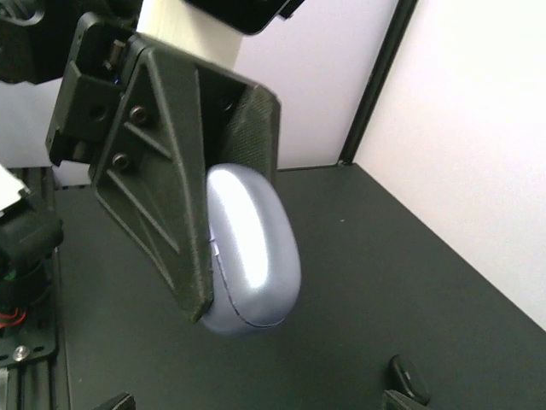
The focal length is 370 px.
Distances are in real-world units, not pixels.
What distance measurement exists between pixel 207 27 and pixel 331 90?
766 millimetres

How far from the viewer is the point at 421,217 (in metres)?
0.85

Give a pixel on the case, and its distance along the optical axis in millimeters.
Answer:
[254,248], 119 millimeters

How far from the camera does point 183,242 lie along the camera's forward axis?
0.13m

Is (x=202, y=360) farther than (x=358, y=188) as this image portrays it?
No

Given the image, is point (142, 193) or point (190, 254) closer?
point (190, 254)

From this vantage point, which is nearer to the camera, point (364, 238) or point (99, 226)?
point (99, 226)

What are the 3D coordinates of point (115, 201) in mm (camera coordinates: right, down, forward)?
(-67, -2, 153)

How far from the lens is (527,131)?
0.65 metres

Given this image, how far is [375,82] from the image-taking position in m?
0.90

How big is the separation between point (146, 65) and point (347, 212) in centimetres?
69.3

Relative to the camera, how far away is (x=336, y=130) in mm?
960

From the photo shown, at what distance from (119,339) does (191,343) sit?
3.50 inches

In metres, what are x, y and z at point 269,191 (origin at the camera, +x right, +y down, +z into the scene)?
(-0.002, -0.005, 0.135)

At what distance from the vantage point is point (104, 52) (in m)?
0.14

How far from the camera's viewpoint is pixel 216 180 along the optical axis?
13.1cm

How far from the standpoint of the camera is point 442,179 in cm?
79.3

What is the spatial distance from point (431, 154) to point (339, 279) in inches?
14.80
